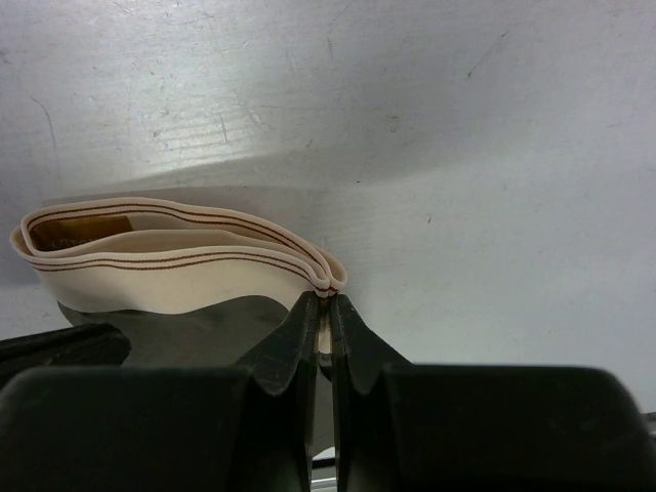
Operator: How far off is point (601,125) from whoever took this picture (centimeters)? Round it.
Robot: Approx. 18 centimeters.
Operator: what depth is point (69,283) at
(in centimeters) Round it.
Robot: Approx. 17 centimeters.
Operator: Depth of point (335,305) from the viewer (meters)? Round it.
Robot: Approx. 0.13 meters.
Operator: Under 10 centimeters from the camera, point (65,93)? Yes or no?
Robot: No.
